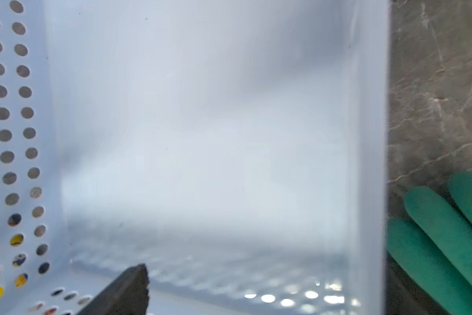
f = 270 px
Question: What's the planar correction from the current tool axis to the light blue basket at [137, 59] in cm? Roughly is fine.
Answer: Left by 8 cm / up by 5 cm

Question: How much does the wrist need to advance for the fingertips to be even with the light blue basket at [137, 59] in cm? Roughly is fine.
Answer: 12 cm

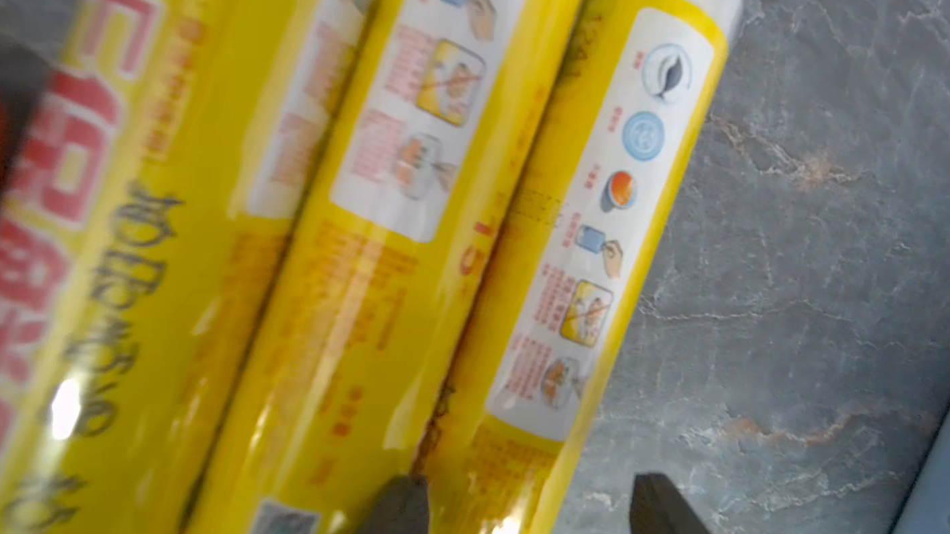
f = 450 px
Question: What's the planar correction from the current tool axis to the yellow roll at [455, 75] in cm? Roughly is fine.
Answer: Left by 1 cm / up by 8 cm

